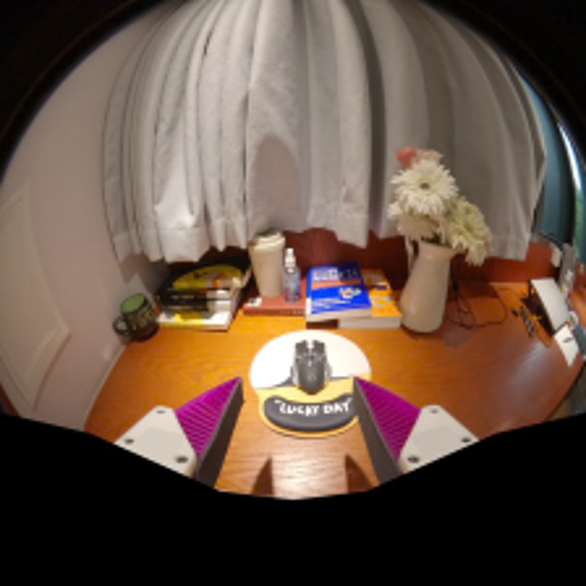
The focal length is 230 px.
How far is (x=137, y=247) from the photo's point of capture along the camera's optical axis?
1.650 ft

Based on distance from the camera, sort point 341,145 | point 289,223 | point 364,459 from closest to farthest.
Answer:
point 364,459, point 341,145, point 289,223

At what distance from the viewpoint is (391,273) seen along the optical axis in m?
0.681

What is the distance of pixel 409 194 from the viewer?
0.318 metres

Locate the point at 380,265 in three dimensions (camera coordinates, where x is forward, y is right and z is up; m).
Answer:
(0.669, 0.269, 0.083)

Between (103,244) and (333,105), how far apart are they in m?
0.668

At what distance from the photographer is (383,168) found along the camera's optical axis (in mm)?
434

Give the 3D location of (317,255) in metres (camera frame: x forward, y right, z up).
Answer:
(0.667, 0.072, 0.110)

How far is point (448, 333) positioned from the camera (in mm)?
473

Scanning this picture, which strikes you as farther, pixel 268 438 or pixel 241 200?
pixel 241 200

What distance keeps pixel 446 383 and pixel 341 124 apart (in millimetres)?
568

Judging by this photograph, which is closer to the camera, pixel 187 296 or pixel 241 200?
pixel 241 200

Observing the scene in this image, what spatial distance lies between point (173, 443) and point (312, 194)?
1.928 ft

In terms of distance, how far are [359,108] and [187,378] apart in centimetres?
64.9

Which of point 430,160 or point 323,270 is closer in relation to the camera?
point 430,160

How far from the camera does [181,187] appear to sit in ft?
1.263

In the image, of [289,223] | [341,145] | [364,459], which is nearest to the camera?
[364,459]

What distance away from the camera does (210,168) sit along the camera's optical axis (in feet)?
1.236

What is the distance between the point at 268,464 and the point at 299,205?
54.5 centimetres

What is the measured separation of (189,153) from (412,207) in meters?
0.410

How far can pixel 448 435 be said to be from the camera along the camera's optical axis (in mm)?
65

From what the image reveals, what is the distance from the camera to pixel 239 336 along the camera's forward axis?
533 mm

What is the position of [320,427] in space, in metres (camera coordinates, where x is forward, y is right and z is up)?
(0.321, 0.043, -0.218)
